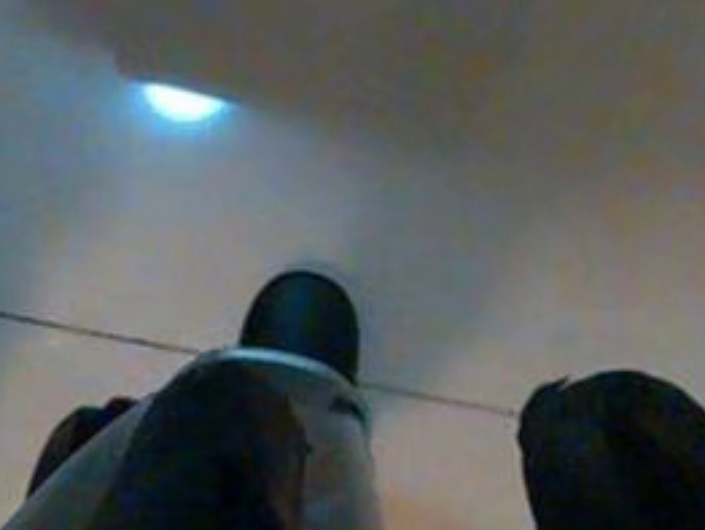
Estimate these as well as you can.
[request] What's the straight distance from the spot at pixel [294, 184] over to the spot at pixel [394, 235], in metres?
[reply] 0.063 metres
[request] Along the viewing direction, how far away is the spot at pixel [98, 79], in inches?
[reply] 24.2 inches
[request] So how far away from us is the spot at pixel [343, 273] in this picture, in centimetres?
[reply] 61.8 centimetres
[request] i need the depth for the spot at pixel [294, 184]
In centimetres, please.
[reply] 61.4 centimetres
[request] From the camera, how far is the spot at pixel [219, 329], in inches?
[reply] 24.3 inches
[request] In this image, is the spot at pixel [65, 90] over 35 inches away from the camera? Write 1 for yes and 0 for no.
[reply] 0
